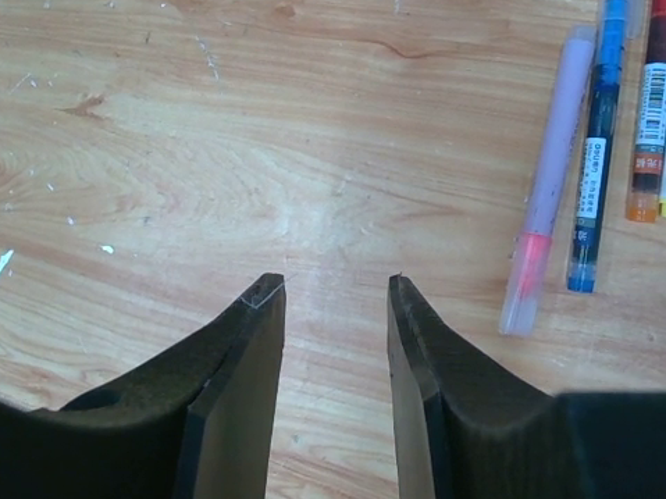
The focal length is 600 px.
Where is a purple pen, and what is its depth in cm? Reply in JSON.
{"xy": [531, 257], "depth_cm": 22.4}
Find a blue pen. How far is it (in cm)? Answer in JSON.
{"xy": [622, 20], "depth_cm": 22.1}
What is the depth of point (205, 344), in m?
0.098
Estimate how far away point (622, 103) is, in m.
0.227
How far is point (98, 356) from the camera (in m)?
0.287
